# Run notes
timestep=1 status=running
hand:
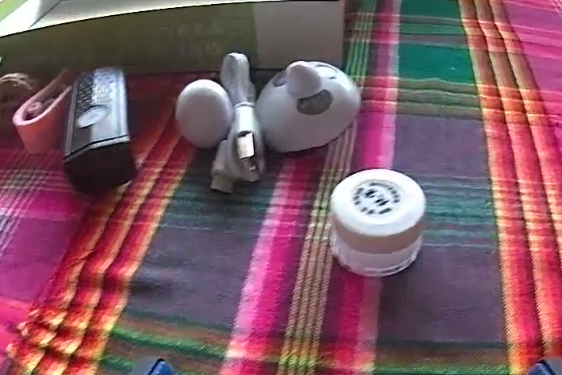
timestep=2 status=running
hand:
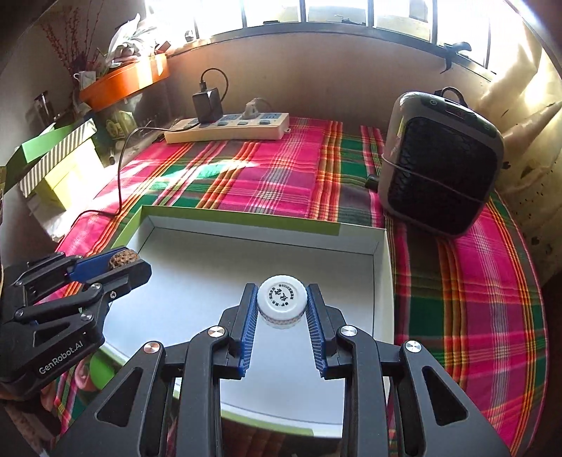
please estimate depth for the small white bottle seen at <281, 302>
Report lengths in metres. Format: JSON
{"value_m": 0.108}

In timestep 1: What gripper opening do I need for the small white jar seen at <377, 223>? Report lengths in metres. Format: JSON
{"value_m": 0.026}

